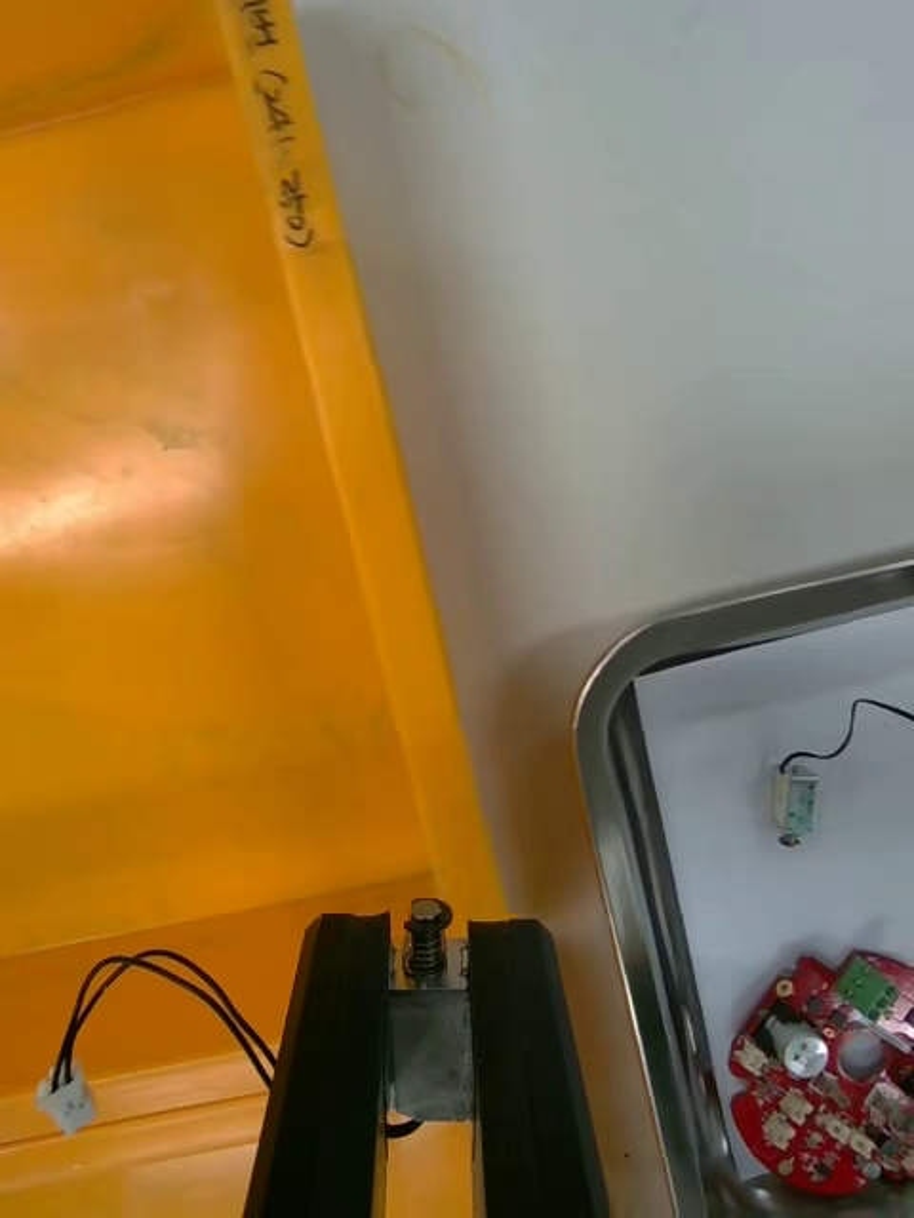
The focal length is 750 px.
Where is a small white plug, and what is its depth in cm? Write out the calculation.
Pixel: (75, 1106)
Endpoints: (43, 1111), (90, 1091)
Apparent size = sqrt((90 - 43)^2 + (1111 - 1091)^2) = 51 px
Real size: about 1.4 cm
Distance = focal length * real size / apparent size = 750 * 1.4 / 51 = 20.6 cm
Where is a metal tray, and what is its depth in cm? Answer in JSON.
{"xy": [638, 889], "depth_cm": 24.0}
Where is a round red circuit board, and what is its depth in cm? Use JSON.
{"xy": [833, 1131], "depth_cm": 26.7}
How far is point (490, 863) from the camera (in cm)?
19.7
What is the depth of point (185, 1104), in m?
0.21
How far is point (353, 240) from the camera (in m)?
0.23
